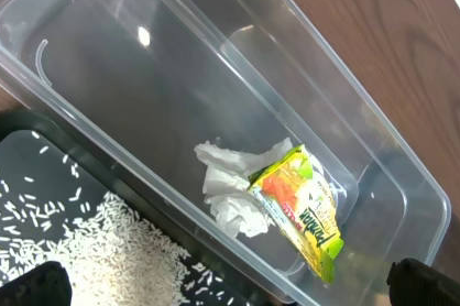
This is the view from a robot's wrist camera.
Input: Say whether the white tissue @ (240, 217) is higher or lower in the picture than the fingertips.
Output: higher
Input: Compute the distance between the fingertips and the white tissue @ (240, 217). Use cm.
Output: about 17.0 cm
